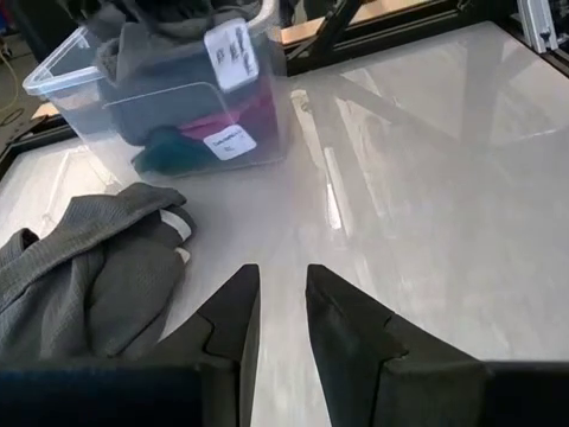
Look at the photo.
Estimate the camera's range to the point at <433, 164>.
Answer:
363 millimetres
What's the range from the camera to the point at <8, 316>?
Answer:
271 millimetres
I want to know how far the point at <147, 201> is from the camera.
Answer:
352 millimetres
